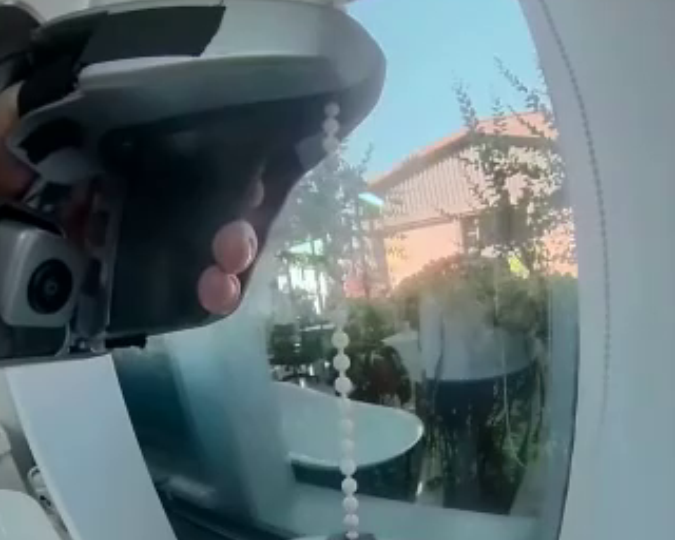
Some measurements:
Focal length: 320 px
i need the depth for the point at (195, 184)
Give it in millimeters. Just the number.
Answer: 105
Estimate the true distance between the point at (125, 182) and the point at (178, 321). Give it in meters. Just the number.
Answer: 0.052
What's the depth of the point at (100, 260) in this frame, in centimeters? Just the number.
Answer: 10.5
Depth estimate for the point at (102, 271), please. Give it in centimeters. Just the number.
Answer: 10.6
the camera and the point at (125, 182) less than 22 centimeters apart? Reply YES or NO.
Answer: YES
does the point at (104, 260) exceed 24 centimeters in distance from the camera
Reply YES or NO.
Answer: NO
